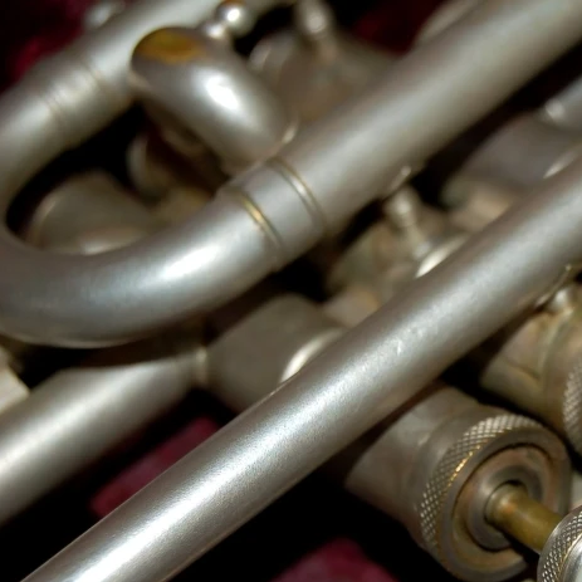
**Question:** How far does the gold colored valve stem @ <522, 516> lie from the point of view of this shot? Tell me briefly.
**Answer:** The depth is 9.8 in.

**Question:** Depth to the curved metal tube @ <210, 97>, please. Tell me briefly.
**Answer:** Around 10.9 in.

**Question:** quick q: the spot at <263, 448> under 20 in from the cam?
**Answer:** Yes

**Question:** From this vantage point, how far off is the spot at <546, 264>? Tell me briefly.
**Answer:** Looks like 10.2 in.

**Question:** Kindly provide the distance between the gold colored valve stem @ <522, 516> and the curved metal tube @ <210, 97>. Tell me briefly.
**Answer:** Straight line: 3.0 in.

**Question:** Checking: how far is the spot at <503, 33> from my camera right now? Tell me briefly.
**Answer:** It's roughly 10.8 in from the lens.

